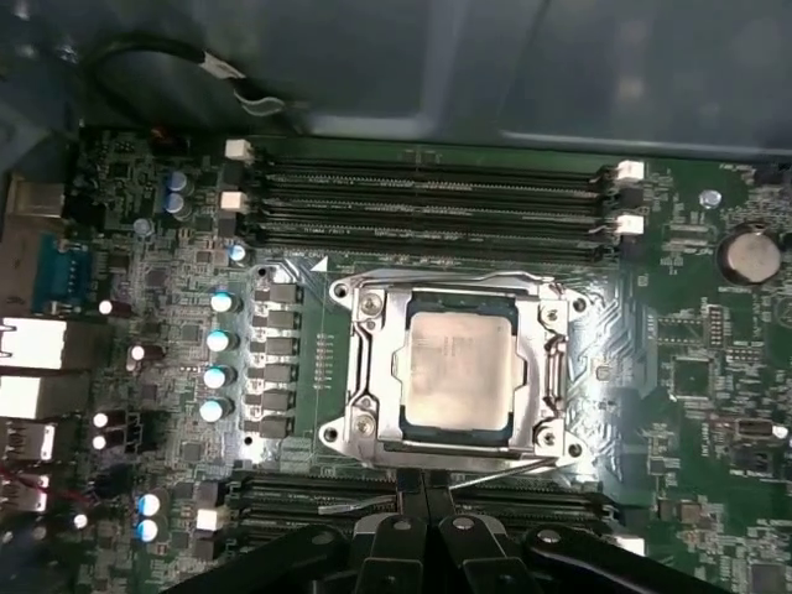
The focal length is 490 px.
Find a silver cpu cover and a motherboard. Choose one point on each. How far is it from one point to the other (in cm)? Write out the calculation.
Silver cpu cover: pixel (454, 386), depth ~ 18.4 cm
Motherboard: pixel (287, 321), depth ~ 18.8 cm
Offset across the image ~ 6.8 cm
Depth offset = 18.8 - 18.4 = 0.4 cm
Distance = sqrt(offset across the image**2 + depth offset**2) = sqrt(6.8**2 + 0.4**2) = 6.8 cm
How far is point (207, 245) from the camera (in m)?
0.196
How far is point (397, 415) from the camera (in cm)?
18.4
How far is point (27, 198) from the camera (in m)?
0.172
